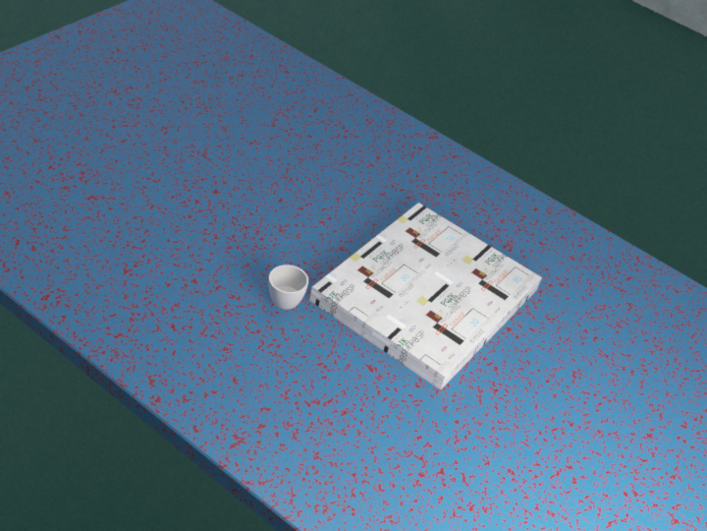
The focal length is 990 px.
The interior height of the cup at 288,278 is 0.029 m.
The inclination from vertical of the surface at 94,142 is 90°.
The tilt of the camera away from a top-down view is 47°.
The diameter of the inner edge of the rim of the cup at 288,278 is 0.043 m.
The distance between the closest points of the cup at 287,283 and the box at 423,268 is 0.006 m.
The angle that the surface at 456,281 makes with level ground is 0°.
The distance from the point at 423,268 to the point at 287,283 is 0.173 m.
